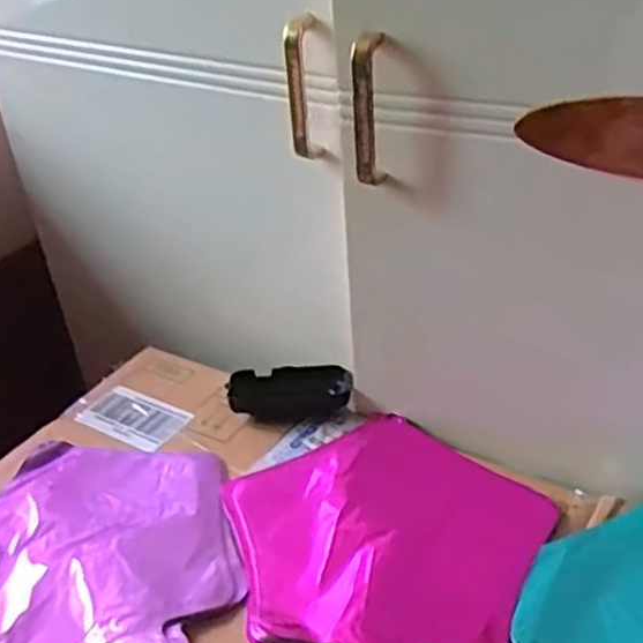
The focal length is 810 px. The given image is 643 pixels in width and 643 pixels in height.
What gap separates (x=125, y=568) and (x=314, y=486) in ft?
0.532

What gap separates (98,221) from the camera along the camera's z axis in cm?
130.3

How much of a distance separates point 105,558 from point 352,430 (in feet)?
0.798

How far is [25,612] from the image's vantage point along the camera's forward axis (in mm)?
561

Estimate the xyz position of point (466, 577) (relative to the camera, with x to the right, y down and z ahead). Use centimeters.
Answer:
(11.2, 19.7, 61.3)

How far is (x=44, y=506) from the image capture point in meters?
0.654

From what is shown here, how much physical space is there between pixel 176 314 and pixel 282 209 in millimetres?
288

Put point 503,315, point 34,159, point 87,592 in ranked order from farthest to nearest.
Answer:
point 34,159 > point 503,315 > point 87,592

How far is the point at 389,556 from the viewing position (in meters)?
0.602

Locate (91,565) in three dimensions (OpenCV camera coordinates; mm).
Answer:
(-174, 184, 593)

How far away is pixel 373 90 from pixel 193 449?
342 mm

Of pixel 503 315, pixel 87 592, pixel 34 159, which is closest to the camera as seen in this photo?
pixel 87 592

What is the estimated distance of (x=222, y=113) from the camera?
4.650 ft

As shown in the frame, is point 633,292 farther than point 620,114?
Yes

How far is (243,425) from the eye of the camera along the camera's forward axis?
746mm

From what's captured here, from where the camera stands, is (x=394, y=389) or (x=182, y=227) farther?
(x=182, y=227)

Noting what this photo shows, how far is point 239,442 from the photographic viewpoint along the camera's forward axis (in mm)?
723

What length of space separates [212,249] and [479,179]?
0.953 meters

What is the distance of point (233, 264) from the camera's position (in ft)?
5.139

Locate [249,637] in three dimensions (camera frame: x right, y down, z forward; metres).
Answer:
(-0.049, 0.215, 0.532)

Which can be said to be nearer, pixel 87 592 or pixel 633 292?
pixel 87 592

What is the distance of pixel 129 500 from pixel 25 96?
0.623m

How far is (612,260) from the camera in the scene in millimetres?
670
